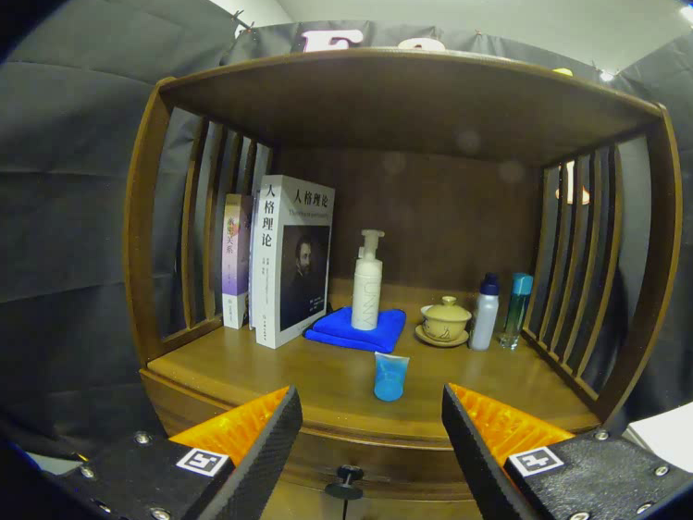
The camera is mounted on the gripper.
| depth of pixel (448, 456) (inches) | 8 |
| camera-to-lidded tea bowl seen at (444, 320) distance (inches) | 17 |
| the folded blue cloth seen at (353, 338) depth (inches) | 17 |
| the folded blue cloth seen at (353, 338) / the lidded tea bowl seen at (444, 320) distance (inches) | 5 |
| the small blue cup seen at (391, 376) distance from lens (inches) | 12 |
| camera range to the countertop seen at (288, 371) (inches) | 14 |
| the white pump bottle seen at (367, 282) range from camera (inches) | 18 |
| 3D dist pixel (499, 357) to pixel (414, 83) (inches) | 17 |
